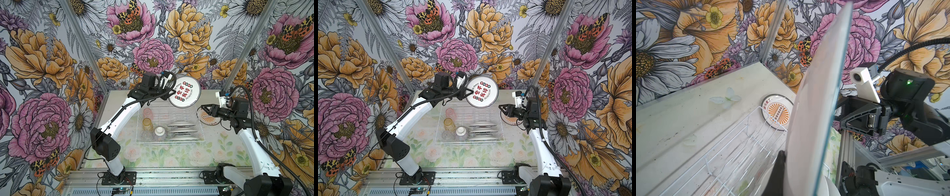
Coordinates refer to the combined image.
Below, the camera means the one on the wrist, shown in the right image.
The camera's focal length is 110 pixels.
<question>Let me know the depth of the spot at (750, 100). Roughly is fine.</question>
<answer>54 centimeters</answer>
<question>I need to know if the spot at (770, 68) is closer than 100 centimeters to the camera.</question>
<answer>yes</answer>
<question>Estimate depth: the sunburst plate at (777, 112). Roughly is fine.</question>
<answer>56 centimeters</answer>
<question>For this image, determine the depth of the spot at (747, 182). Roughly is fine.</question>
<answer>35 centimeters</answer>
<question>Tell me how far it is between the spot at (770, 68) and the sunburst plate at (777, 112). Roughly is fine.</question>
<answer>38 centimeters</answer>
